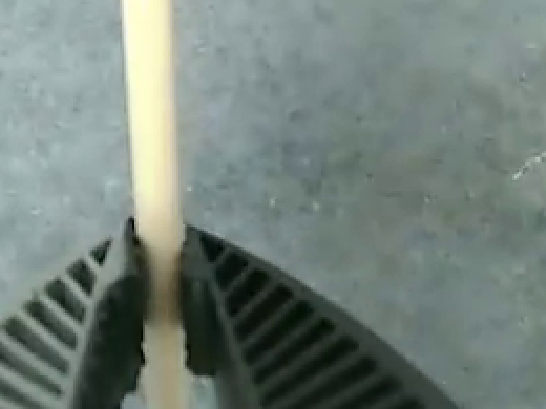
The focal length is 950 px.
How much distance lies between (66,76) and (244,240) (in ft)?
0.251

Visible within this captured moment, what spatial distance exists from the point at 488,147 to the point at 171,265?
0.617 feet

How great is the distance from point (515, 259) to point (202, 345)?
0.192 m

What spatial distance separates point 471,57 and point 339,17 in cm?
4.4

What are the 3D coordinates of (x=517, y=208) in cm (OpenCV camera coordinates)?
(7.4, 0.1, 29.5)

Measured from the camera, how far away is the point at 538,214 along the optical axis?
0.295 m

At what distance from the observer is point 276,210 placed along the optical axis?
0.291 metres

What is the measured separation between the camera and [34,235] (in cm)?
28.6

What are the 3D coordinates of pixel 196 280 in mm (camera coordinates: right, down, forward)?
(-10, 9, 120)

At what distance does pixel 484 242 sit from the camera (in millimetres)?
293

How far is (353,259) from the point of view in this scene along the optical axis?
0.951 feet

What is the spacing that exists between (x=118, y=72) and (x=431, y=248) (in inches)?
4.37

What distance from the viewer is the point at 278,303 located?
0.115 m

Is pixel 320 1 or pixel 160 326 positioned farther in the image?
pixel 320 1

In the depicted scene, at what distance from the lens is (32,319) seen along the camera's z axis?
0.108 metres

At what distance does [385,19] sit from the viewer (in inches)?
11.95

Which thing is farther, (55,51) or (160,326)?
(55,51)

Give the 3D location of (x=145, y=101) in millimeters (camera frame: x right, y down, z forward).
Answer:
(-16, -13, 119)

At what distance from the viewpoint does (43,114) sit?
292 millimetres
